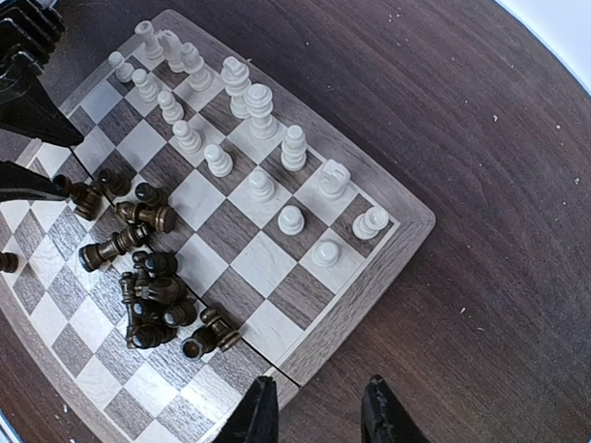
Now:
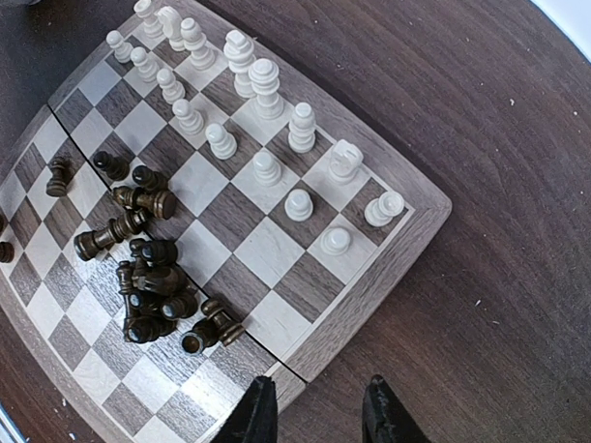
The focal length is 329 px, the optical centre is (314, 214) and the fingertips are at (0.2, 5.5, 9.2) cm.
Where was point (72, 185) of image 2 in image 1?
[76, 200]
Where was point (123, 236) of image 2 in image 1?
[126, 249]
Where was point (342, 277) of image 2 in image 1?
[332, 287]
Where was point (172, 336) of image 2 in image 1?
[172, 343]
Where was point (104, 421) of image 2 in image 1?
[106, 425]
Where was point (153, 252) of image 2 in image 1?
[155, 264]
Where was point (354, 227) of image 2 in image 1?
[343, 240]
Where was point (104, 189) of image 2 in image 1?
[107, 204]
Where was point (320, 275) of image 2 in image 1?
[311, 285]
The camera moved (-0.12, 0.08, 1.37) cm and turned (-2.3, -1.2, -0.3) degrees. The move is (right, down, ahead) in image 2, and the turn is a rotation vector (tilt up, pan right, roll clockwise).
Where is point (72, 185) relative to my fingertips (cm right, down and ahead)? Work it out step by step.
In image 1: (76, 200)
Lens distortion: large, but it mostly cancels out here
With the camera's turn undone = (76, 200) rotated by (2.3, 1.2, 0.3) degrees = (86, 186)
Parallax in x = 86 - 72 = 14 px
Pixels from centre = 86 - 314 = -228 px
Depth = (focal length · move right - pixels from centre · move ahead) / parallax = (329 · (-0.12) - (-228) · 1.37) / 14 = (-39.48 - (-312.36)) / 14 = 272.88 / 14 = 19.5 cm
Right of the camera ≈ -17.7 cm
Down from the camera ≈ -2.0 cm
Offset = (right, down, depth) - fingertips = (-17.7, -2.0, 19.5) - (0.2, 5.5, 9.2) = (-17.9, -7.5, 10.3) cm
Would closing now pinch that exact spot? no
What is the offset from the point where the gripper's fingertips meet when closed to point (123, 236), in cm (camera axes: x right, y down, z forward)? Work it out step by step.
In image 1: (126, 249)
Lens distortion: too large to triangulate
Depth by eye ≈ 17.4 cm
Right of the camera ≈ -11.4 cm
Down from the camera ≈ 1.3 cm
Offset = (right, down, depth) - fingertips = (-11.4, 1.3, 17.4) - (0.2, 5.5, 9.2) = (-11.6, -4.2, 8.2) cm
Would closing now pinch that exact spot? no
